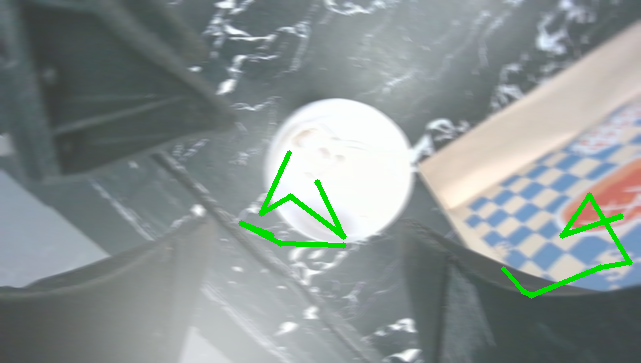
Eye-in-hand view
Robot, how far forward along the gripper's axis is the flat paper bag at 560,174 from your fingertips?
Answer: 3.2cm.
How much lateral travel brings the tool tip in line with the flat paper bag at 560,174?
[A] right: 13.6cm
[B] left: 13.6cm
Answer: [A]
